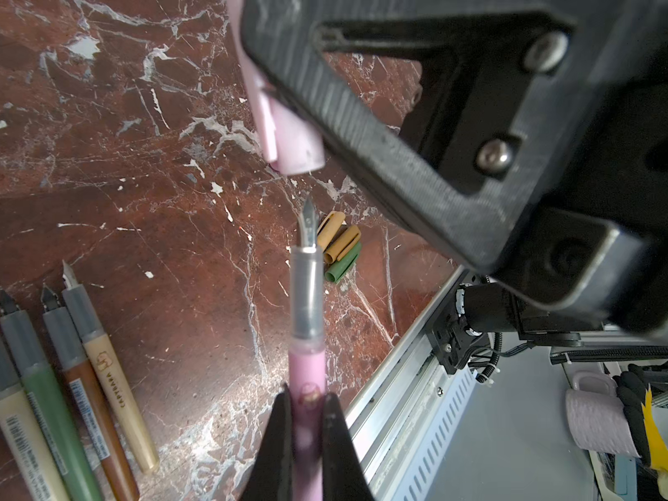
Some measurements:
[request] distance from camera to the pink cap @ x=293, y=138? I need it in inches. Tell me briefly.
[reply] 3 inches or so.
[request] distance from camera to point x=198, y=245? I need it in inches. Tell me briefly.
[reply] 8 inches or so.
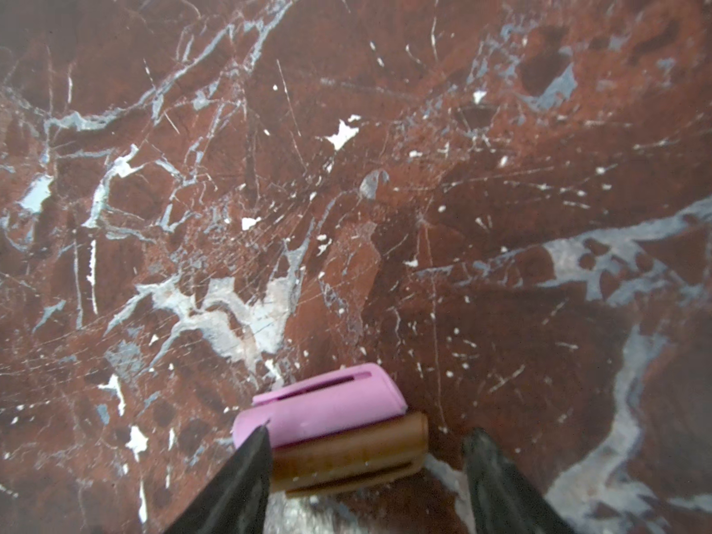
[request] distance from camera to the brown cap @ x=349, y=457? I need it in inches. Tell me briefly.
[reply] 3 inches or so.
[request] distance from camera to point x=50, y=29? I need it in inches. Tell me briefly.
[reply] 7 inches or so.
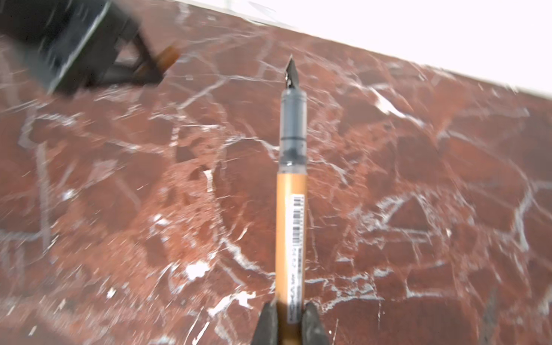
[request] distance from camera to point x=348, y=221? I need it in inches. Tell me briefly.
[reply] 10 inches or so.
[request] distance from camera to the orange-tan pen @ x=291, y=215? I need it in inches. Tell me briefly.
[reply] 3 inches or so.
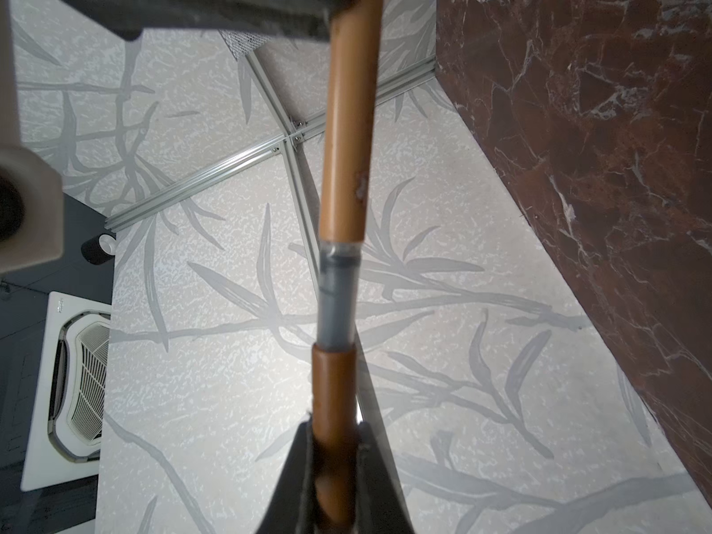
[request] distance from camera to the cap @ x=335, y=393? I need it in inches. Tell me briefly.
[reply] 3 inches or so.
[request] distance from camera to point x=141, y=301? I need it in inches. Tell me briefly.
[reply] 28 inches or so.
